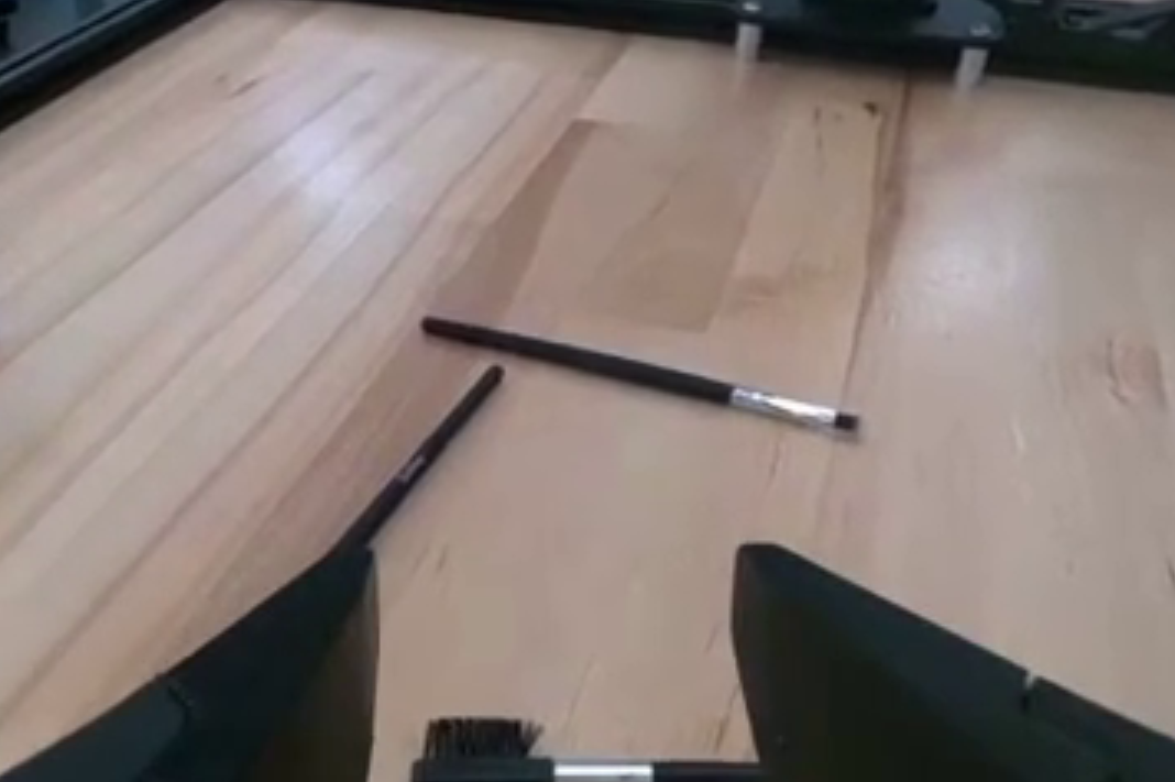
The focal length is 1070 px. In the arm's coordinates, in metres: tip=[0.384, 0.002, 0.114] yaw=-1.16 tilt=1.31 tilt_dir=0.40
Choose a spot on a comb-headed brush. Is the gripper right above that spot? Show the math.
Comb-headed brush: at (556, 780)
Where the gripper would land: below the image
Gap right in the image ≈ 0.010 m
Gap up in the image ≈ 0.061 m
Image right, in the arm's axes = (cos(yaw), sin(yaw)) = (cos(-1.16), sin(-1.16)) = (0.399, -0.917)
Image up, in the arm's axes = (-sin(yaw), cos(yaw)) = (0.917, 0.399)
Move = gap right · image right + gap up · image up = 0.010 · (0.399, -0.917) + 0.061 · (0.917, 0.399) = (0.060, 0.015) m
New position = tip + move = (0.384, 0.002) + (0.060, 0.015) = (0.444, 0.017) m
Distance to move = √(0.060² + 0.015²) = 0.062 m
Lined up (within 0.02 m)? 0.062 ≥ 0.02, so no
